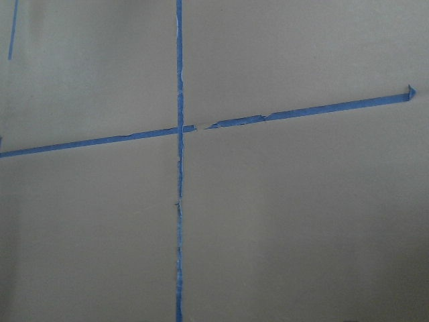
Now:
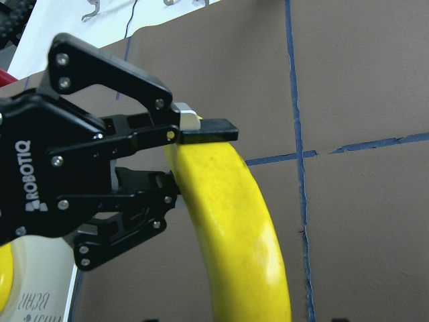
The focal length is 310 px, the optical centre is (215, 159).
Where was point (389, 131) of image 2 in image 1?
[257, 108]
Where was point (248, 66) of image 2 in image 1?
[139, 27]
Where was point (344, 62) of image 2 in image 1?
[227, 29]
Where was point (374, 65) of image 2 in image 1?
[253, 35]
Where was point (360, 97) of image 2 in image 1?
[237, 71]
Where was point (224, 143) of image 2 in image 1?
moved
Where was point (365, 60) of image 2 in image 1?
[246, 29]
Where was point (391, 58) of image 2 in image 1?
[269, 28]
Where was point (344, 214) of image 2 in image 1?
[212, 188]
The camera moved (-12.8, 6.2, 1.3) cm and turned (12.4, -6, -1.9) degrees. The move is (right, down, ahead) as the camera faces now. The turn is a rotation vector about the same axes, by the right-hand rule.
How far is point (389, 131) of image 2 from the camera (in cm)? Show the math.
In image 1: (257, 108)
Lens distortion: small
With the camera's turn undone = (257, 108) rotated by (-12.4, 6, 1.9) degrees = (291, 177)
Parallax in x = 291 − 389 = -98 px
Pixels from centre = 291 − 215 = 76 px
Depth = (focal length × move right − pixels from centre × move ahead) ÷ parallax = (310 × (-12.8) − 76 × 1.3) ÷ (-98) = (-3968 − 98.8) ÷ (-98) = -4066.8 ÷ (-98) = 41.5 cm
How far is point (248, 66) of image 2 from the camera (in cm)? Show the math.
In image 1: (139, 27)
Lens distortion: small
With the camera's turn undone = (139, 27) rotated by (-12.4, 6, 1.9) degrees = (179, 101)
Parallax in x = 179 − 248 = -69 px
Pixels from centre = 179 − 215 = -36 px
Depth = (focal length × move right − pixels from centre × move ahead) ÷ parallax = (310 × (-12.8) − (-36) × 1.3) ÷ (-69) = (-3968 − (-46.8)) ÷ (-69) = -3921.2 ÷ (-69) = 56.8 cm
